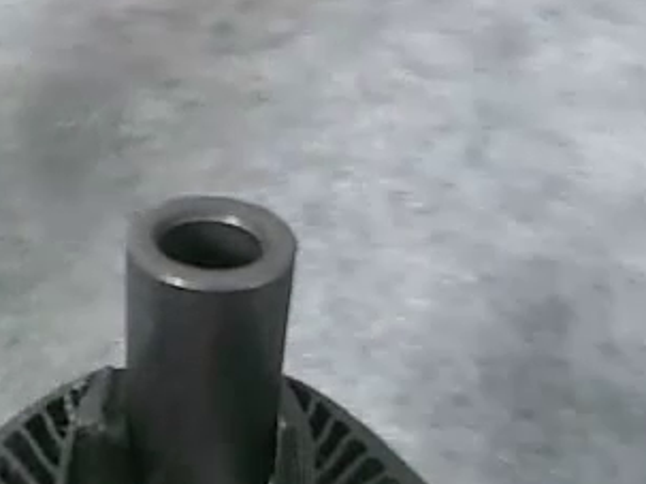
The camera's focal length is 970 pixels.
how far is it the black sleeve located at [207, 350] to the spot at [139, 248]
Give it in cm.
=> 1.4 centimeters
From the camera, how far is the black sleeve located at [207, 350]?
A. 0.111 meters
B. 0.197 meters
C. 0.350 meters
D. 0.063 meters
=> A. 0.111 meters
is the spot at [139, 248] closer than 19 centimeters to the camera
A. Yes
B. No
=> A. Yes
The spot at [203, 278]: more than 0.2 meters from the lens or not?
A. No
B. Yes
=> A. No
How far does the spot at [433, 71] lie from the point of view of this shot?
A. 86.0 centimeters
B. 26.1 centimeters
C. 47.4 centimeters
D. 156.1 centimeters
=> B. 26.1 centimeters
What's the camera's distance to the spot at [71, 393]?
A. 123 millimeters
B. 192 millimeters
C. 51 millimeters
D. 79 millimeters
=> A. 123 millimeters
